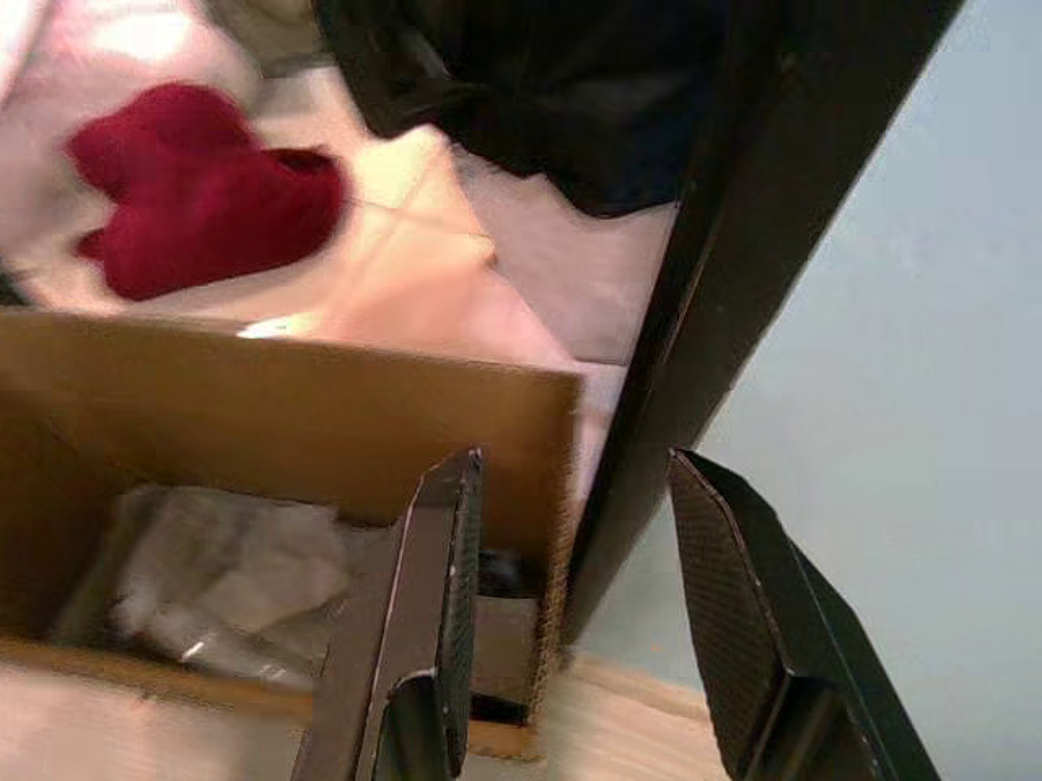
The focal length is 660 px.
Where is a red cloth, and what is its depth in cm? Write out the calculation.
Position in the image: (215, 207)
Edges: (179, 83), (226, 277)
Apparent size = sqrt((226 - 179)**2 + (277 - 83)**2) = 200 px
Physical size ~ 25.5 cm
Depth = focal length * physical size / apparent size = 660 * 25.5 / 200 = 84.2 cm
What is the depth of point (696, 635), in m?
0.097
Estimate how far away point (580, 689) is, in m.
0.690
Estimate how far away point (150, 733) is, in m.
0.660
